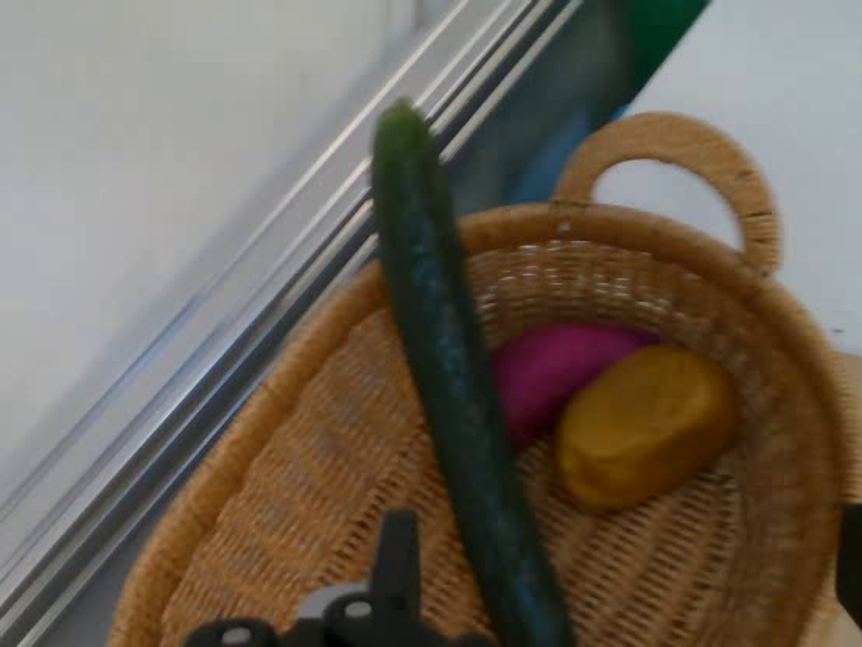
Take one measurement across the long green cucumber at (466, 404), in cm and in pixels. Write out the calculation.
Physical size ≈ 3.4 cm
Edges: (425, 416), (497, 396)
Apparent size = sqrt((497 - 425)^2 + (416 - 396)^2) = 75 px
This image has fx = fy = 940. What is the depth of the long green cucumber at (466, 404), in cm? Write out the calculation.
Depth = focal length * physical size / apparent size = 940 * 3.4 / 75 = 42.6 cm
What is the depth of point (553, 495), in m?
0.464
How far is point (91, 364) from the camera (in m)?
0.572
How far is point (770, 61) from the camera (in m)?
0.595
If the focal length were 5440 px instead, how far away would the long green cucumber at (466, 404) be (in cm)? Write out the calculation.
Depth = focal length * physical size / apparent size = 5440 * 3.4 / 75 = 246.6 cm
